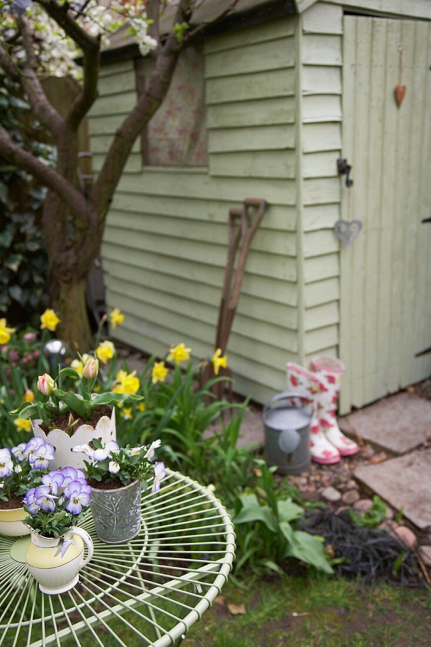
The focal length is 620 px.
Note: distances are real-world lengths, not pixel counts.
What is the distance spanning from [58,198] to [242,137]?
1.20m

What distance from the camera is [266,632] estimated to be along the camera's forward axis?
87.9 inches

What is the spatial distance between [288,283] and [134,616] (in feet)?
6.14

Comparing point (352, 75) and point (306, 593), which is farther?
point (352, 75)

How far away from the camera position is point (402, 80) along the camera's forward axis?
347cm

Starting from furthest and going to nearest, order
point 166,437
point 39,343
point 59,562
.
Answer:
point 39,343 > point 166,437 > point 59,562

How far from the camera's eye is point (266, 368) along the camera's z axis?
3.73 m

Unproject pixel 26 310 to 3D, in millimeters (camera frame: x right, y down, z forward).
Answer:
(-1616, -113, 5258)

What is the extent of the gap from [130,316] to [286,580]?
3.06m

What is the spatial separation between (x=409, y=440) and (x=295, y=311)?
0.94m

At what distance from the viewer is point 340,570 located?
246cm

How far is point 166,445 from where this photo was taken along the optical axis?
9.44 ft

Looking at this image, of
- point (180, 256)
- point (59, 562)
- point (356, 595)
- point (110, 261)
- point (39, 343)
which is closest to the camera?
point (59, 562)

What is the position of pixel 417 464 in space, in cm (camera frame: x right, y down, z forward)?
(103, 72, 314)

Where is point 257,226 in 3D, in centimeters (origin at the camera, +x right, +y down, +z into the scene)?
(24, -55, 347)

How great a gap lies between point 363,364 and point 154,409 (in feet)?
4.58

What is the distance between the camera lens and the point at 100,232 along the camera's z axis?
3723 millimetres

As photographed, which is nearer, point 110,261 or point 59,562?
point 59,562

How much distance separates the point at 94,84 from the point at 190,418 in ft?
5.90

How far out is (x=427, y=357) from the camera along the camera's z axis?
4109 millimetres

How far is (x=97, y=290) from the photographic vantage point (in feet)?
20.1

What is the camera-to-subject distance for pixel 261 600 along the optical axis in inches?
93.4

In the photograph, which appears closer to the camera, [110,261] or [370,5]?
[370,5]
